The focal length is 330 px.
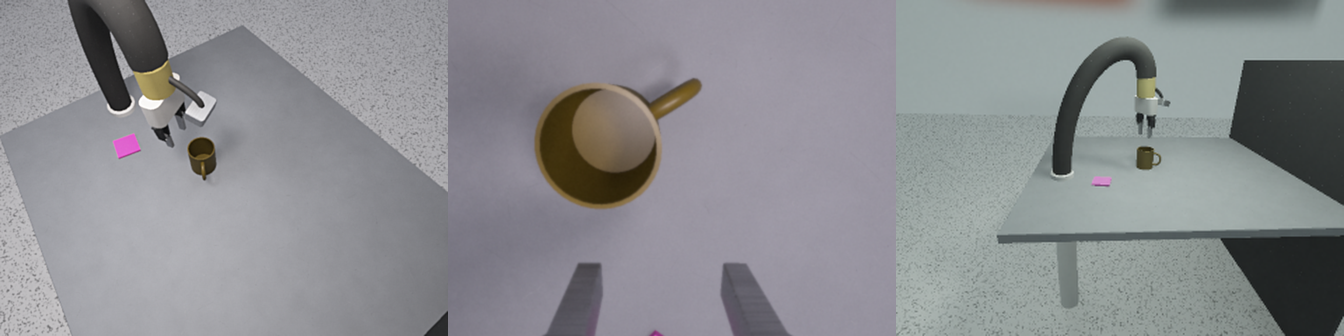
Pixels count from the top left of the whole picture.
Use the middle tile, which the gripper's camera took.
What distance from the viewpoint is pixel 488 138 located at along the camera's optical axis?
26.4 cm

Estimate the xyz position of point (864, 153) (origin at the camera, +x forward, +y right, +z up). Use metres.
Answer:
(0.287, 0.161, 0.012)

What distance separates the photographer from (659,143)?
189 millimetres

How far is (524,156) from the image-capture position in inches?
10.60

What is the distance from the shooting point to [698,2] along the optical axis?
0.251 metres

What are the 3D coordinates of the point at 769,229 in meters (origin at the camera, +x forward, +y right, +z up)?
(0.298, 0.086, -0.055)

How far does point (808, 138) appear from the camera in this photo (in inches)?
11.05

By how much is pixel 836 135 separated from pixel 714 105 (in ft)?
0.345

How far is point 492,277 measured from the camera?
294mm

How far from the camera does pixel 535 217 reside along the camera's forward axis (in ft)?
0.927

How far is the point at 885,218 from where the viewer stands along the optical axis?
0.990 feet

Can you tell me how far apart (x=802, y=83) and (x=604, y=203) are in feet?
0.607

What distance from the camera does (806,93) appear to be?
0.892 feet

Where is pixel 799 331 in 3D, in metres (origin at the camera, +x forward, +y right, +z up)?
(0.326, 0.125, -0.161)
